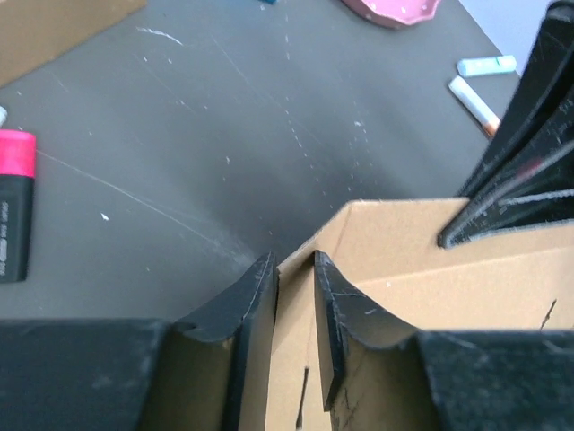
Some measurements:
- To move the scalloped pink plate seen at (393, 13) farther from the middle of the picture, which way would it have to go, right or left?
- Right
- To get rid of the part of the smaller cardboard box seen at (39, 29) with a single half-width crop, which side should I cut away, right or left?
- Left
